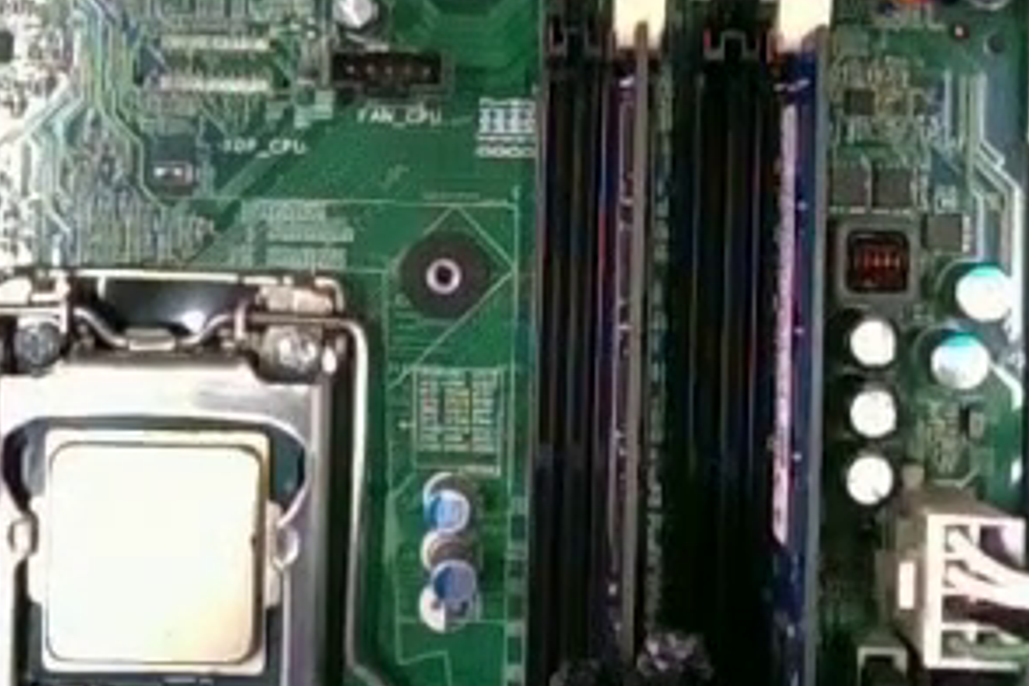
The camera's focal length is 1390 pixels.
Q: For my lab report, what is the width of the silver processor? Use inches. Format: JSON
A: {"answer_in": 1.2}
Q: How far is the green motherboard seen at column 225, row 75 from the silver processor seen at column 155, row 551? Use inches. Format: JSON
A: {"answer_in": 2.6}
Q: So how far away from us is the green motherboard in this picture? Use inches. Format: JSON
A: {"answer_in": 7.6}
